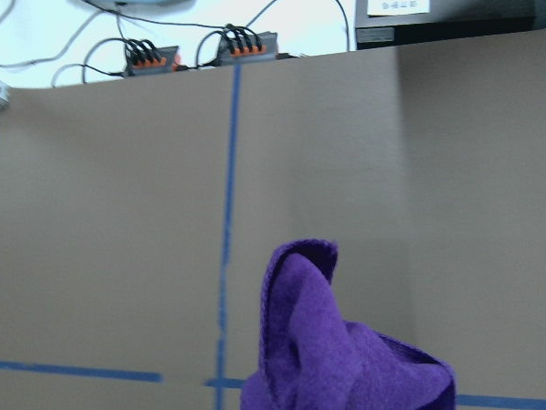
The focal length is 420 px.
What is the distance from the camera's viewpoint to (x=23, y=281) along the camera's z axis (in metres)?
0.569

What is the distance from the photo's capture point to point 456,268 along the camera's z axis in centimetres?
43.9

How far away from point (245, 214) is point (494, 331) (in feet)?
0.963

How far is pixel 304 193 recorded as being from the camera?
0.501 m

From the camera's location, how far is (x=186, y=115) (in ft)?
1.871

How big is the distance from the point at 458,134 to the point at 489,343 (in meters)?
0.223

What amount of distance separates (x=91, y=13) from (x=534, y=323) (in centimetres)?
87.4

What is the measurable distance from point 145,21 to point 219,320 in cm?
56.8

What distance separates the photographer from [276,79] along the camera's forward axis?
0.549 metres

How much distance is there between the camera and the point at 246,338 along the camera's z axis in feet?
1.557

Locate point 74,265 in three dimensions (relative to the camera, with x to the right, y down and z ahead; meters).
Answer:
(-0.262, 0.080, 0.555)

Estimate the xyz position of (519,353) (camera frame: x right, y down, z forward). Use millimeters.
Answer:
(238, 143, 406)

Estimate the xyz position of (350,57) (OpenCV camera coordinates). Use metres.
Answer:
(0.098, -0.185, 0.529)

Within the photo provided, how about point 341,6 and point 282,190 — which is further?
point 341,6

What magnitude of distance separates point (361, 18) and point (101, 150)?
405 mm

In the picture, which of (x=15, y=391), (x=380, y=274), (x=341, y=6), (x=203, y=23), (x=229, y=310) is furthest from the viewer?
(x=203, y=23)

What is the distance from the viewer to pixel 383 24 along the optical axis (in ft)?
1.860

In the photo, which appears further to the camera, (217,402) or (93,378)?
(93,378)

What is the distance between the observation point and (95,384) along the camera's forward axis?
0.506 meters

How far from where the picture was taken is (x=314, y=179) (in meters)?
0.502

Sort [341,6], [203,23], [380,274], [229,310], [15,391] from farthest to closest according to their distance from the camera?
[203,23], [341,6], [15,391], [229,310], [380,274]

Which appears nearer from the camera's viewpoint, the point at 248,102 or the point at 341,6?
the point at 248,102

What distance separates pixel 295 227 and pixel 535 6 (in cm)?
41.1
